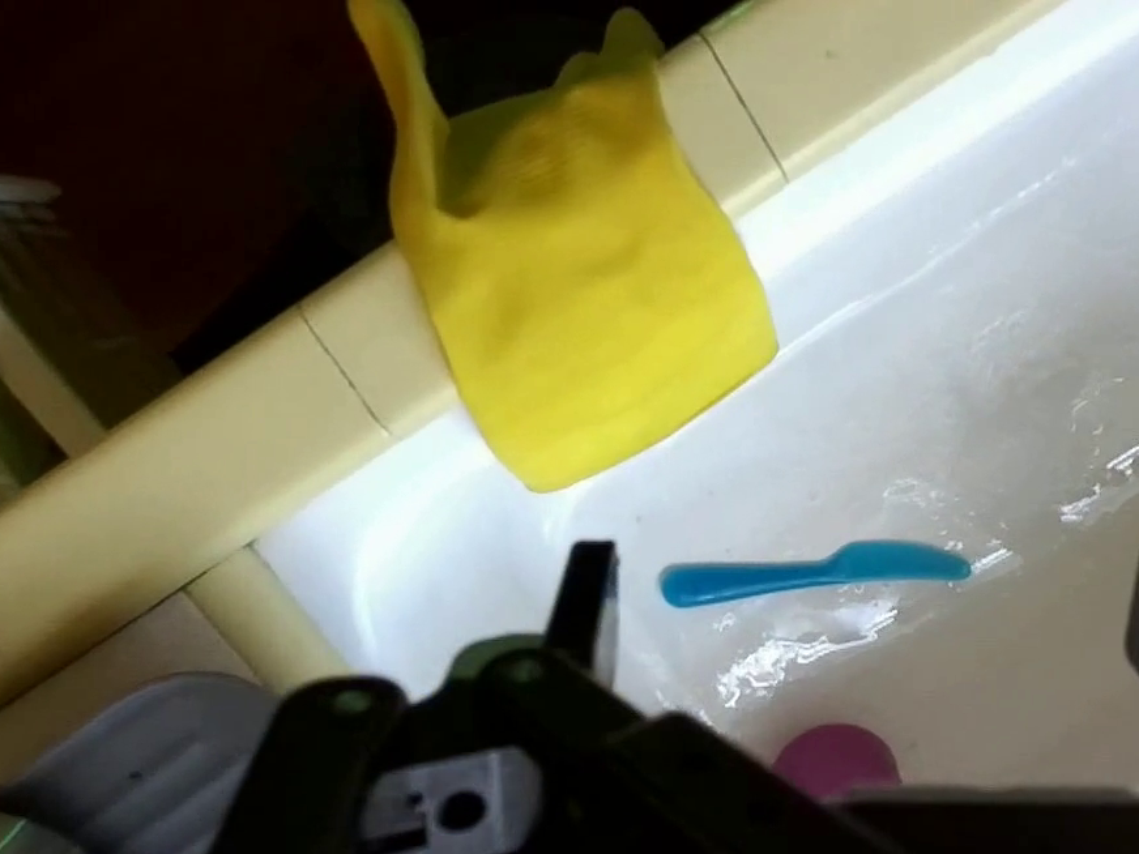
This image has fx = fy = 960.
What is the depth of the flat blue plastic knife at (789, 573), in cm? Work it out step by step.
Actual span ≈ 17.2 cm
Edges: (660, 586), (963, 556)
Apparent span = √((963 − 660)² + (586 − 556)²) = 304 px
Depth = focal length × actual span ÷ apparent span = 960 × 17.2 ÷ 304 = 54.3 cm
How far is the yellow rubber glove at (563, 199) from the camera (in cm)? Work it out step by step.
Actual span ≈ 9.3 cm
Edges: (408, 264), (681, 150)
Apparent span = √((681 − 408)² + (264 − 150)²) = 296 px
Depth = focal length × actual span ÷ apparent span = 960 × 9.3 ÷ 296 = 30.2 cm
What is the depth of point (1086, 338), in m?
0.518
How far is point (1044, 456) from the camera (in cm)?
53.3
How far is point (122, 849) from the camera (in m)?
0.307
